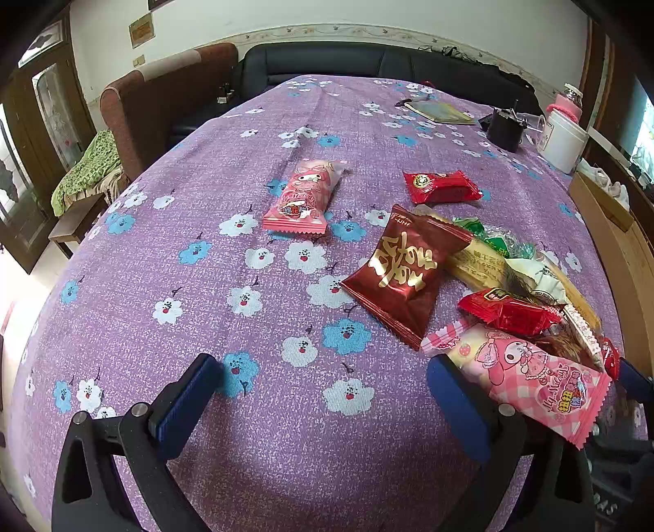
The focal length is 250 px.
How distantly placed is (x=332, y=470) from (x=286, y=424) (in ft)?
0.095

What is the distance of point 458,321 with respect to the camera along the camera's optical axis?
0.124m

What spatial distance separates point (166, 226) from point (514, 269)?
245 millimetres

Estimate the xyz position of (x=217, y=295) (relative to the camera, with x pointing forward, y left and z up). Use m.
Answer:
(0.133, 0.060, -0.008)

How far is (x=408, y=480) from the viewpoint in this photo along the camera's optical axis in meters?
0.081

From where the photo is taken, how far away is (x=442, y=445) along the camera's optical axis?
0.089 m

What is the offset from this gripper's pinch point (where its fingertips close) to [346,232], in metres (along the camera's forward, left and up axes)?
(0.031, -0.015, 0.067)

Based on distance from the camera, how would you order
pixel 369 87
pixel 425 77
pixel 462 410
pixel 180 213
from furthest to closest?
pixel 425 77, pixel 369 87, pixel 180 213, pixel 462 410

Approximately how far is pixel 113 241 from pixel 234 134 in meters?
0.183

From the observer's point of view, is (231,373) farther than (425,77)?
No

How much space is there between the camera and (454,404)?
0.079 meters

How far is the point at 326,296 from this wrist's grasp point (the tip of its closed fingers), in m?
0.028

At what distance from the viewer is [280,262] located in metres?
0.147

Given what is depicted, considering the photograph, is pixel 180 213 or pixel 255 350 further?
pixel 180 213

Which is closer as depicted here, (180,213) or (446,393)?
(446,393)

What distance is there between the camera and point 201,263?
14.6cm

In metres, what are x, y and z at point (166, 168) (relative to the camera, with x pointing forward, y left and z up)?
(0.212, 0.169, 0.122)

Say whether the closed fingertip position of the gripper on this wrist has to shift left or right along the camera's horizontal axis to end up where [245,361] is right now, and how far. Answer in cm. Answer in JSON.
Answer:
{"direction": "left", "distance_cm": 3.8}

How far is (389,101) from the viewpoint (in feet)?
1.150

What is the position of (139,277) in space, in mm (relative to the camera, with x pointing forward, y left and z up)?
(139, 126, 4)

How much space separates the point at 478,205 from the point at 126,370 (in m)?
0.286

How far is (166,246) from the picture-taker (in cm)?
15.5

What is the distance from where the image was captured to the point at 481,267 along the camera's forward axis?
13.3 centimetres

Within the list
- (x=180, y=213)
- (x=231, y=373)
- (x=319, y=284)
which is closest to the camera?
(x=231, y=373)

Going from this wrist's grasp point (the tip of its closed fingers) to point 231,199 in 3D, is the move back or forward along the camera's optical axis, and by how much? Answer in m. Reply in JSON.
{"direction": "forward", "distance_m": 0.052}

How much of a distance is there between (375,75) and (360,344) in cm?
143.5

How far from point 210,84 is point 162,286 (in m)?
1.527
